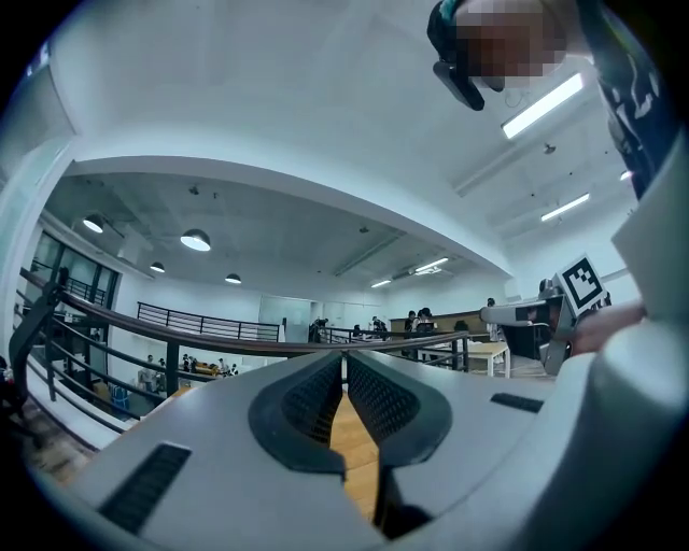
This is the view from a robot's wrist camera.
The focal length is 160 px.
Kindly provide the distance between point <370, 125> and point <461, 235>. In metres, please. About 2.10 metres
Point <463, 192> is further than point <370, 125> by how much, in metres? About 0.67 metres
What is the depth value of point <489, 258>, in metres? About 2.40 metres
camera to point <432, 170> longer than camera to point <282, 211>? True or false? False
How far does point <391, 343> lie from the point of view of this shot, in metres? About 1.09 metres
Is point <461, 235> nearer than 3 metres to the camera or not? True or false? True
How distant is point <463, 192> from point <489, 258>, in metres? About 1.37 metres
